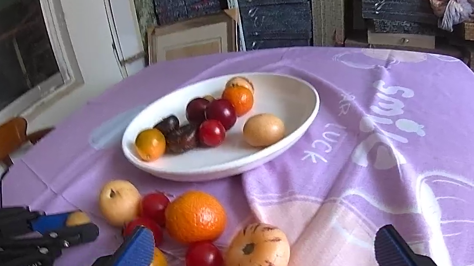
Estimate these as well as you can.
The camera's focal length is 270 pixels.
farthest of the orange-yellow fruit at (194, 215) and the white oval plate at (289, 98) - The white oval plate.
breadth of the orange-yellow fruit at (194, 215) - 1.8 inches.
d(the orange-yellow fruit at (194, 215), the small red tomato at (204, 258)) - 1.3 inches.
shallower of the purple cloth at (409, 142) and the small red tomato at (204, 258) - The small red tomato.
